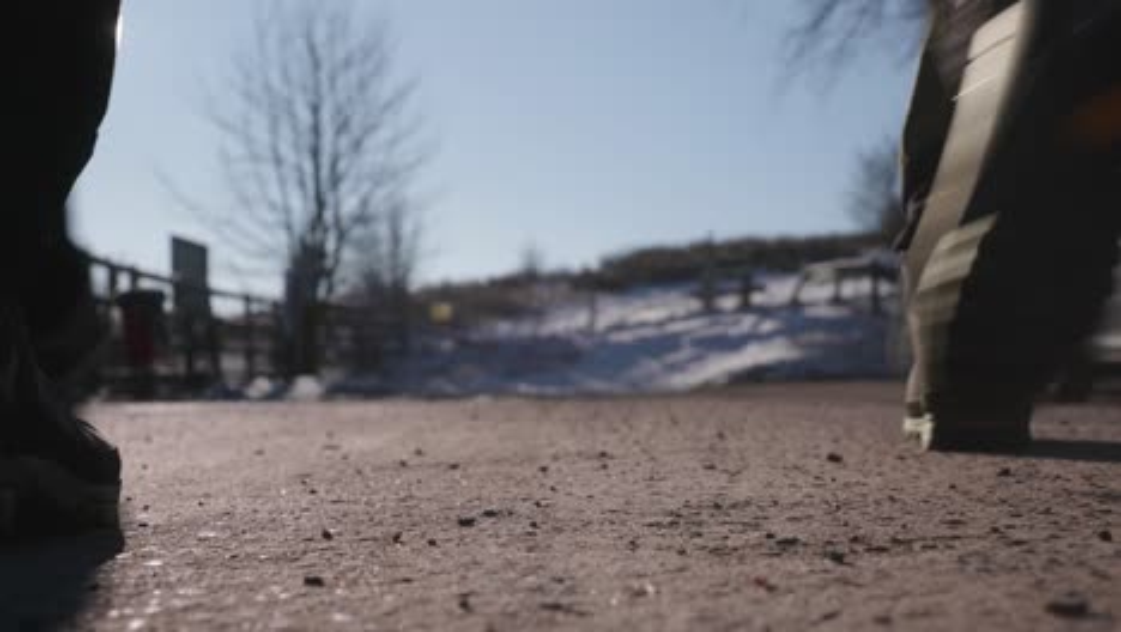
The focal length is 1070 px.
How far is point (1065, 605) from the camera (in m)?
0.98
